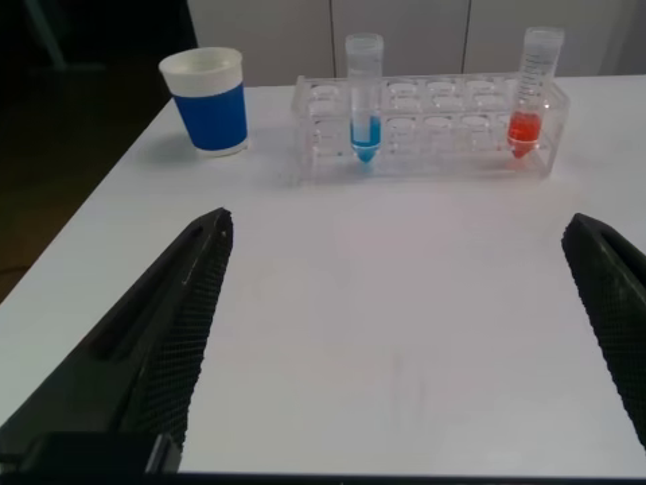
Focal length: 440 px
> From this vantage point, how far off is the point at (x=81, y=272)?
34.8 cm
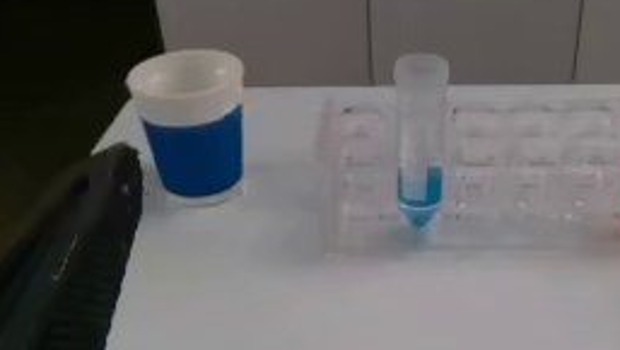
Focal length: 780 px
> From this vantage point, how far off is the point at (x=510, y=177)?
47.6 cm
